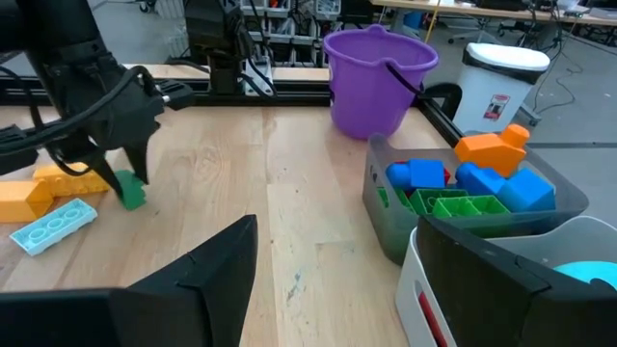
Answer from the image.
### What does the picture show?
It shows a robot workspace with a wooden table, toy bricks, bins and a black robot arm.

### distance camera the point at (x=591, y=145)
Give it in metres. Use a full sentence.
Looking through the camera, the point at (x=591, y=145) is about 2.31 m away.

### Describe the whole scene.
A light wooden table holds a few toy bricks on the left, where a black robot arm is touching a green one. On the right are a purple bucket, a grey bin of colourful bricks and a white container. Two black gripper fingers show in the foreground, and the background has a grey floor, a white waste bin and other tables.

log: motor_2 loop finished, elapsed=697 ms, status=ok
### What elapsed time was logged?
697 ms

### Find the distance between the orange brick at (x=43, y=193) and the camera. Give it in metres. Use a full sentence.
The distance from the camera to the orange brick at (x=43, y=193) comes out to 0.33 m.

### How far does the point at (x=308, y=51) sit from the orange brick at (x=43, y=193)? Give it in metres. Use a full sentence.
Going straight from the orange brick at (x=43, y=193) to the point at (x=308, y=51) covers 2.08 m.

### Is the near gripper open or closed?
The gripper is open.

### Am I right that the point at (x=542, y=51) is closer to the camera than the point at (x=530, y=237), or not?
Nope.

